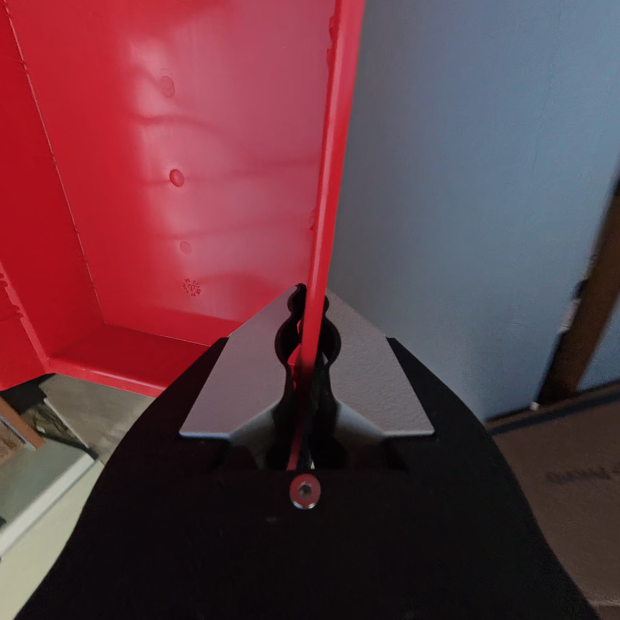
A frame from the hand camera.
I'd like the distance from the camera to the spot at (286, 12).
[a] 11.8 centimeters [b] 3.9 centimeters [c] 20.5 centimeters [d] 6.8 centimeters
a
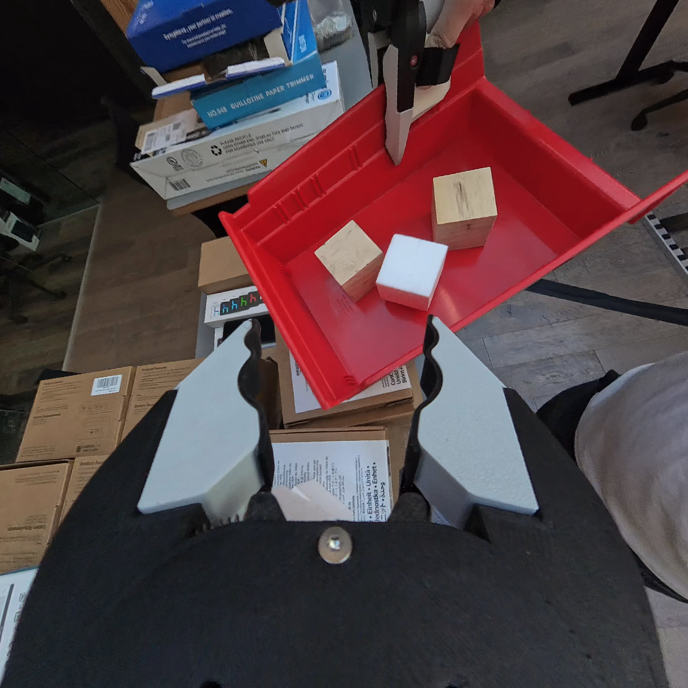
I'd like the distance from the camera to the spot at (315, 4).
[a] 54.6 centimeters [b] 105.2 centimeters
b
